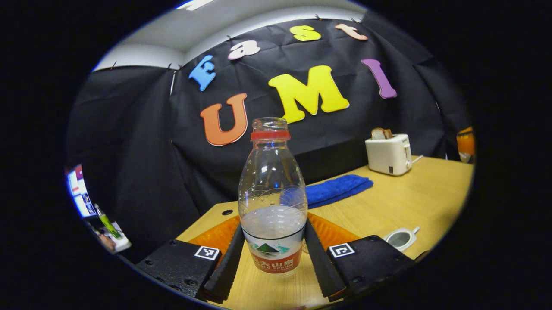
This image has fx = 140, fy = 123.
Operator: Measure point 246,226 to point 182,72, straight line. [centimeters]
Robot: 123.5 centimeters
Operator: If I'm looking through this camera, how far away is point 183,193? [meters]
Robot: 0.611 meters
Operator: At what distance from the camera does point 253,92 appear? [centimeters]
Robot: 60.0 centimeters
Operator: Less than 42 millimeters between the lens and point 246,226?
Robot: no
